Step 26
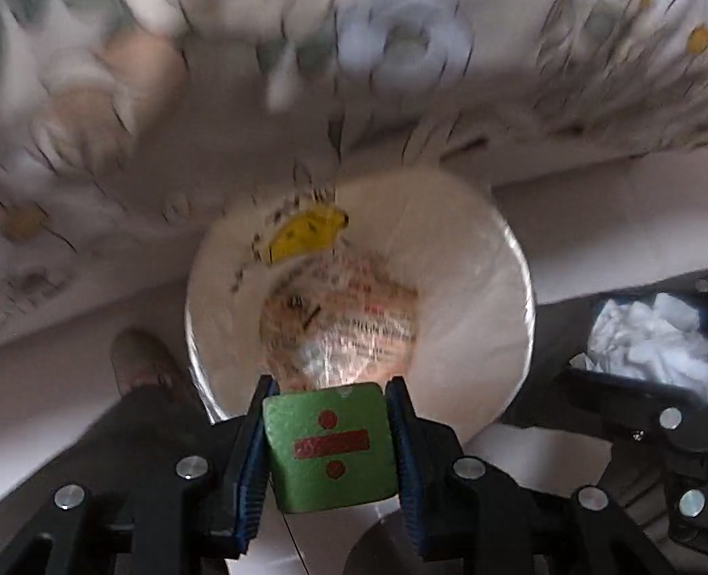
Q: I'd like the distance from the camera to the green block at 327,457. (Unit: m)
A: 0.091 meters
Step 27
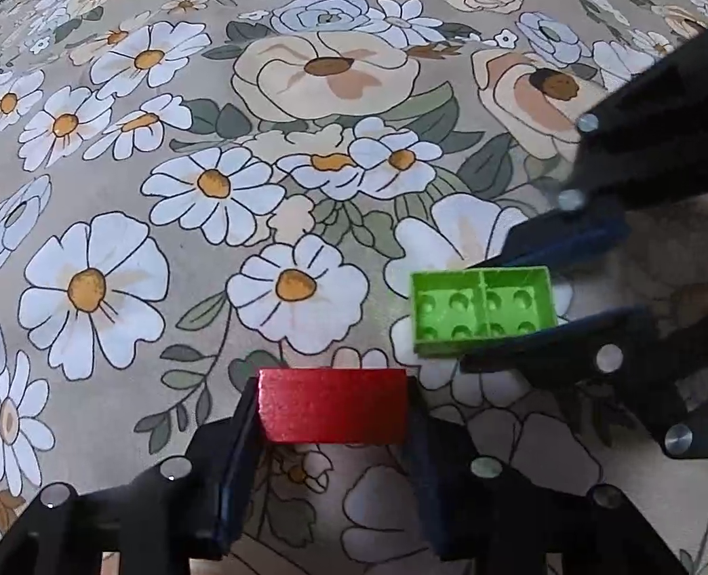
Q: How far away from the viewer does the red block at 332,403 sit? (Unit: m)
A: 0.104 meters
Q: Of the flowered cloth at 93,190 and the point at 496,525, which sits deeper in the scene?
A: The flowered cloth at 93,190
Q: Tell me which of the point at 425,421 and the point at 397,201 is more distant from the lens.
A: The point at 397,201
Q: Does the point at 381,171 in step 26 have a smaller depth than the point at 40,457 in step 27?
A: Nope
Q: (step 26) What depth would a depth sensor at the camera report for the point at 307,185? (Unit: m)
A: 0.198 meters
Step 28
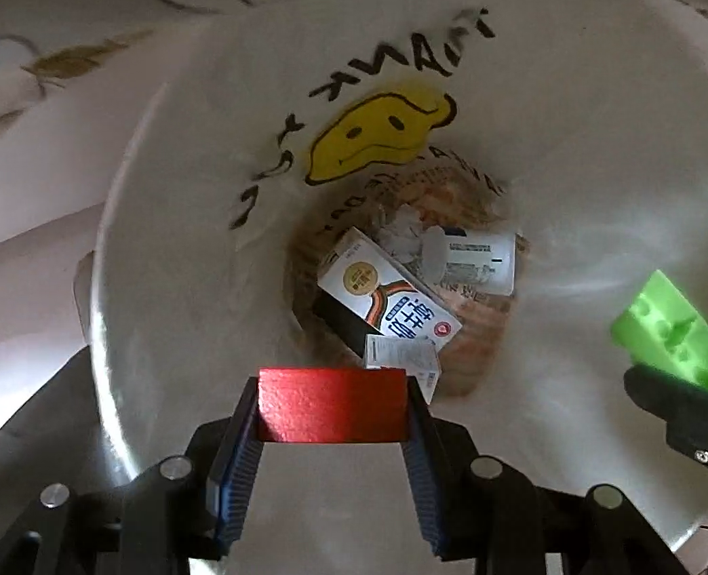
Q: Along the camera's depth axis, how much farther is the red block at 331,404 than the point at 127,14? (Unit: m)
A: 0.064 meters
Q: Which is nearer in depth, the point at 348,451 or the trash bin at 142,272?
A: The trash bin at 142,272
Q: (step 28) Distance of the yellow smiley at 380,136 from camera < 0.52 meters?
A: Yep
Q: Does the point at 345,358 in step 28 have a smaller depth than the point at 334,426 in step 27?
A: Nope
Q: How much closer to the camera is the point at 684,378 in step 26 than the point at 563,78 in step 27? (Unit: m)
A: 0.079 meters
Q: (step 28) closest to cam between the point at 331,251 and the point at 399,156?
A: The point at 399,156
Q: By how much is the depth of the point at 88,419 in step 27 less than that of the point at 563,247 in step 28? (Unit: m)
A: 0.150 meters
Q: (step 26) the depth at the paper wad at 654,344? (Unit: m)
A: 0.111 meters
